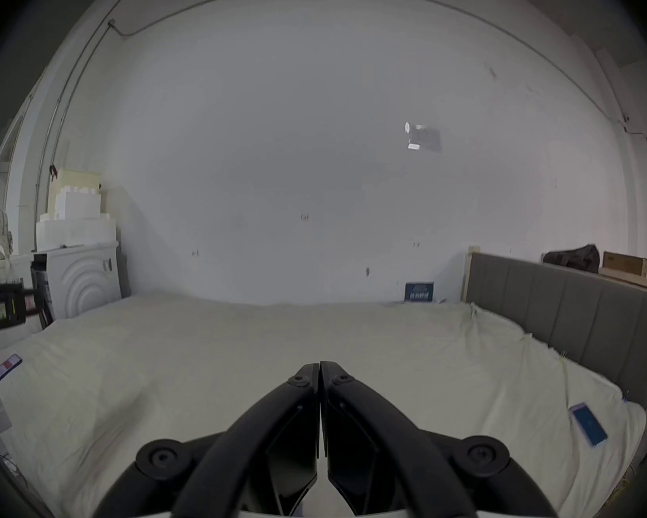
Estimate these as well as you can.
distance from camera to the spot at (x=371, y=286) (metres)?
Looks like 1.182 m.
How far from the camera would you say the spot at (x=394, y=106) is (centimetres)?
Around 106.8 cm.
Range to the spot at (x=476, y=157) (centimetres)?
Roughly 109.6 cm from the viewpoint.
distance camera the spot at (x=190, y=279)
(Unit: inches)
The camera is 46.5 in from the spot at (x=190, y=279).
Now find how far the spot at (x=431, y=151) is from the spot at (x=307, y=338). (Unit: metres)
The distance is about 1.168 m.
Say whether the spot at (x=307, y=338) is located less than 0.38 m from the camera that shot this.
No
